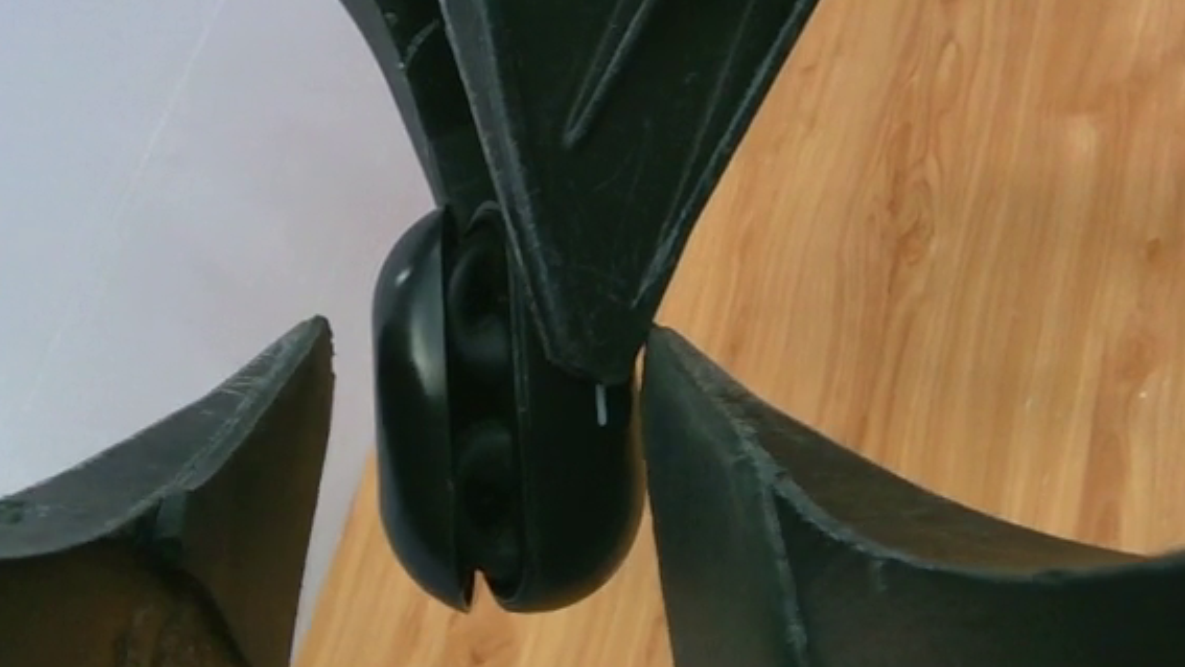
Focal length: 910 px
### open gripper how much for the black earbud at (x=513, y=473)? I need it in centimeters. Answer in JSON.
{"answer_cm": 4.1}

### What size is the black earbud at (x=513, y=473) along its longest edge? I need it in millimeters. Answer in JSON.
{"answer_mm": 60}

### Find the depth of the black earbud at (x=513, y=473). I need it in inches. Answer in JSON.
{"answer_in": 5.5}

